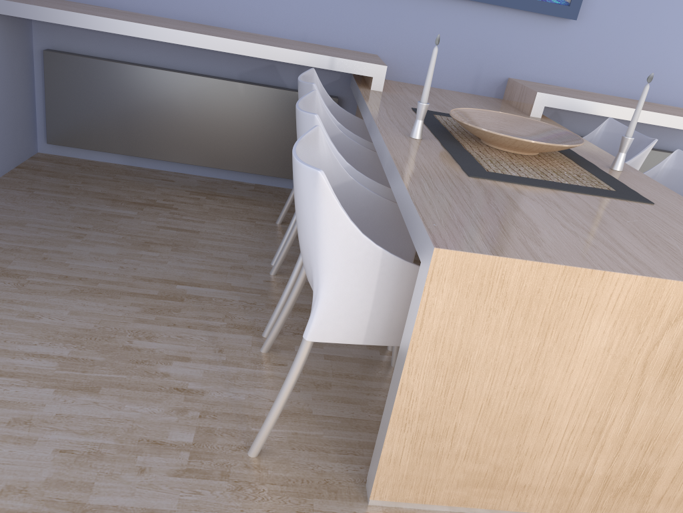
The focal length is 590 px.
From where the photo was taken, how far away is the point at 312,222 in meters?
1.37

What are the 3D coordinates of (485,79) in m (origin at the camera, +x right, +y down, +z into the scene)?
(0.81, -1.00, 3.35)

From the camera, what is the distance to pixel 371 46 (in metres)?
3.24

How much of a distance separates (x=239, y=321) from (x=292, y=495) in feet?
2.63

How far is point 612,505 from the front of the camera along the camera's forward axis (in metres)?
1.54

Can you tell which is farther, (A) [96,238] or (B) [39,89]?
(B) [39,89]

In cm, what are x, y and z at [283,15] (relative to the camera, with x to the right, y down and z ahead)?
(-31, -129, 315)

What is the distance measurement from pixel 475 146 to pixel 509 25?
149 centimetres

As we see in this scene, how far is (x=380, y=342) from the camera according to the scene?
1470 mm

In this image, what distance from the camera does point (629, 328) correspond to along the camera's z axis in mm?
1300

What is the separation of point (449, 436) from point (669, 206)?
40.9 inches

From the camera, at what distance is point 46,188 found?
295 centimetres

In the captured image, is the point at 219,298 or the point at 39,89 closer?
the point at 219,298

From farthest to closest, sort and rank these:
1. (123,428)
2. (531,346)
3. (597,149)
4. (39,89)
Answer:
(39,89) → (597,149) → (123,428) → (531,346)

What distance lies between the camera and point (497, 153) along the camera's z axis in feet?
6.80

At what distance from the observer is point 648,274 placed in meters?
1.26

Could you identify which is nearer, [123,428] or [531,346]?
[531,346]

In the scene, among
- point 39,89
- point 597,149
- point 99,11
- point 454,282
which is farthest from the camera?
point 39,89

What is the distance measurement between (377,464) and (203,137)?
7.82 ft

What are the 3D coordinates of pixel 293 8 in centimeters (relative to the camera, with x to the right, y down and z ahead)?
(-26, -132, 314)

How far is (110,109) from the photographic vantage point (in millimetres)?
3235

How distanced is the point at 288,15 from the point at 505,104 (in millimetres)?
1268

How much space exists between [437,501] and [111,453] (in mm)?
836
